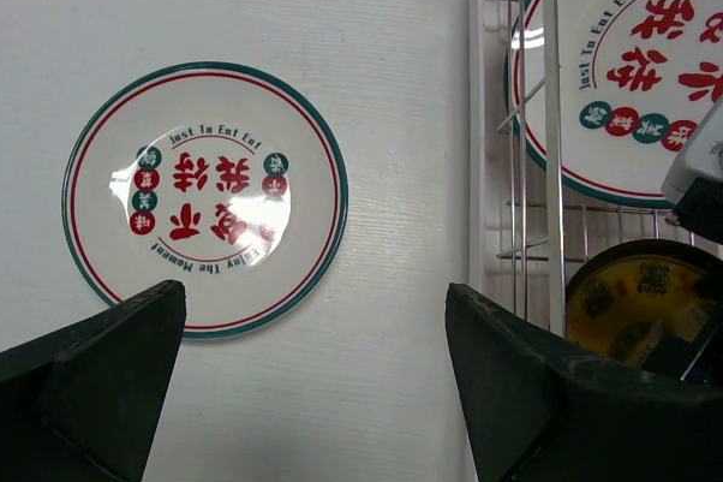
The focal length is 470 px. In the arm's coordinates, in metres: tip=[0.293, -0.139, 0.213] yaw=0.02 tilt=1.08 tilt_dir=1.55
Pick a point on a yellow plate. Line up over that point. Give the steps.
Yellow plate: pixel (631, 296)
Going straight down, the gripper lands at: (299, 315)
Gap right in the image ≈ 0.203 m
Gap up in the image ≈ 0.010 m
Image right, in the arm's axes = (cos(yaw), sin(yaw)) = (cos(0.02), sin(0.02)) = (1.000, 0.020)
Image up, in the arm's axes = (-sin(yaw), cos(yaw)) = (-0.020, 1.000)
Move = gap right · image right + gap up · image up = 0.203 · (1.000, 0.020) + 0.010 · (-0.020, 1.000) = (0.203, 0.014) m
Goal = tip + move = (0.293, -0.139) + (0.203, 0.014) = (0.496, -0.125) m
Distance to move = √(0.203² + 0.014²) = 0.203 m
Lined up before moving (within 0.02 m)? 0.203 ≥ 0.02, so no
